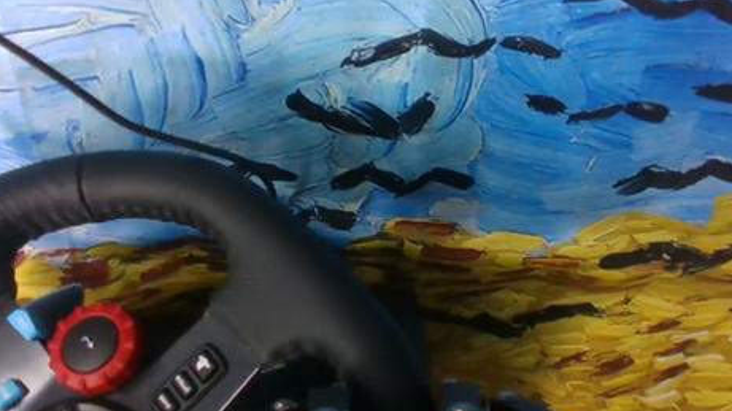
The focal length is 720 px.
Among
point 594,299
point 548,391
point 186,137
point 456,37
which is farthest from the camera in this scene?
point 548,391

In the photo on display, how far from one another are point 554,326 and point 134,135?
0.251 metres

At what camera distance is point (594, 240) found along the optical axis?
37.5 cm

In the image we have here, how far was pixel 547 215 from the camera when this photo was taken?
1.211 ft

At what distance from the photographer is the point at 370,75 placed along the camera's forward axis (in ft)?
1.094

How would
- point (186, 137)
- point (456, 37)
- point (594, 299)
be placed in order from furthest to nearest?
point (594, 299) > point (186, 137) > point (456, 37)

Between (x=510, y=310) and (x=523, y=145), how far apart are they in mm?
107

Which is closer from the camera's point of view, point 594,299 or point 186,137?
point 186,137

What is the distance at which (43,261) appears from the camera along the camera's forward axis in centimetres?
39.0

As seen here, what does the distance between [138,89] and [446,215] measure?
16.2cm

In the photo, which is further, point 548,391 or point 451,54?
point 548,391

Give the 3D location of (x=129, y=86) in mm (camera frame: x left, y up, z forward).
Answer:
(108, 55, 337)

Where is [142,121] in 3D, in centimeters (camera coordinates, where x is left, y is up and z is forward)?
(10.6, 4.0, 34.7)

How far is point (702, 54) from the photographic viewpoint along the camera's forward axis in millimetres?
319

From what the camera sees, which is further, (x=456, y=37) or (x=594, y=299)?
(x=594, y=299)

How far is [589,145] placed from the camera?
34.6 centimetres

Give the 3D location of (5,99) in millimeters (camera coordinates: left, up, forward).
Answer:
(164, 49, 340)

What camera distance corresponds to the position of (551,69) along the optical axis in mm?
327

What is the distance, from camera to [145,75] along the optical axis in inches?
13.17

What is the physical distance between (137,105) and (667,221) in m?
0.270

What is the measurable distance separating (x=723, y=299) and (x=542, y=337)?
0.102m

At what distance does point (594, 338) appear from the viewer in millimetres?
418

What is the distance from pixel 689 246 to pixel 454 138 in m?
0.142
